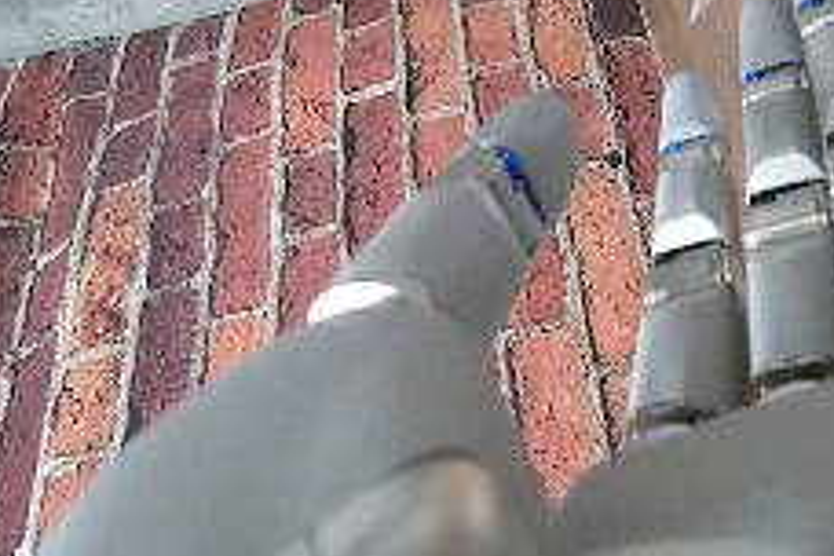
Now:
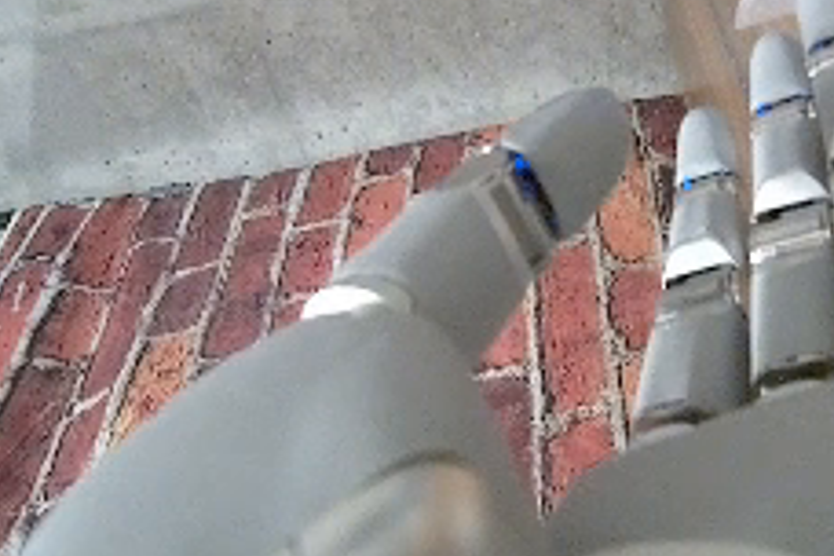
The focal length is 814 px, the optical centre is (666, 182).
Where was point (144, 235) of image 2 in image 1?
[75, 91]
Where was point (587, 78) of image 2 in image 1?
out of view
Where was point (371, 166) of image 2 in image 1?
[298, 5]
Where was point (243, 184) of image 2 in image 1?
[169, 33]
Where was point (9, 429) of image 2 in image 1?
out of view
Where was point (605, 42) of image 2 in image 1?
out of view
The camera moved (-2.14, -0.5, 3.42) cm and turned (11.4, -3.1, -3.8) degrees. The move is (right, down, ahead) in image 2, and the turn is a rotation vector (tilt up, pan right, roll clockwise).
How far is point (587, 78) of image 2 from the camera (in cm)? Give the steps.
In image 1: out of view, so can't triangulate
Depth ≈ 109.3 cm
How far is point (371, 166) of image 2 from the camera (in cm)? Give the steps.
In image 1: (298, 5)
Lens distortion: small, but non-square pixels can throw off triangulation
Depth ≈ 99.9 cm
